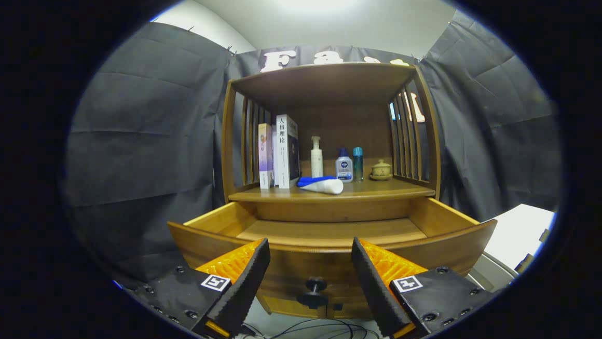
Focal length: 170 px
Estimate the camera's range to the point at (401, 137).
~521 mm
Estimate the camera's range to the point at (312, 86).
~501 mm
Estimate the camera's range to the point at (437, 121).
~923 mm
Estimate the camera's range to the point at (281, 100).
~607 mm
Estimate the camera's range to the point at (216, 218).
~340 mm
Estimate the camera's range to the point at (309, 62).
~1132 mm
